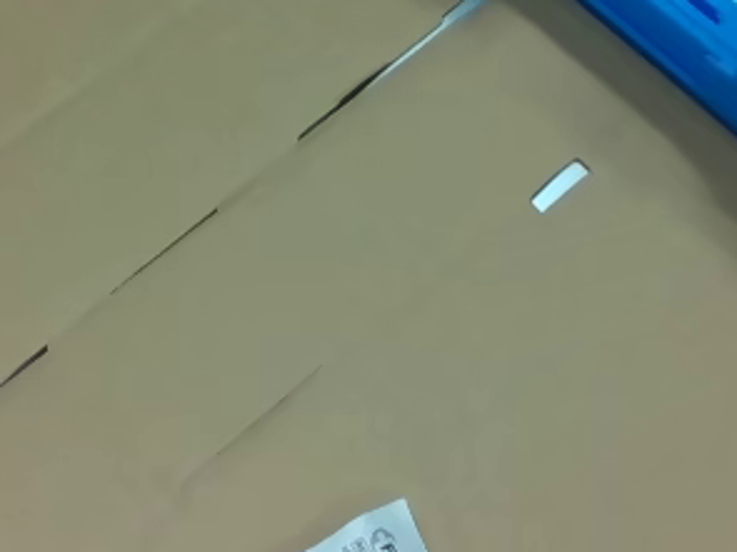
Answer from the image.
measured depth of the spot at pixel x=151, y=463:
54.3 centimeters
the spot at pixel x=43, y=126 z distance from camera:
59.2 centimeters
depth at the spot at pixel x=366, y=33:
61.3 centimeters
distance the spot at pixel x=715, y=191 to the spot at pixel x=588, y=508:
13.5 centimeters
lens-to-spot at pixel x=715, y=191 distance:
59.0 centimeters
true distance the spot at pixel x=366, y=33 to the spot at pixel x=151, y=463:
19.2 centimeters
the spot at pixel x=588, y=508 depth value:
54.1 centimeters
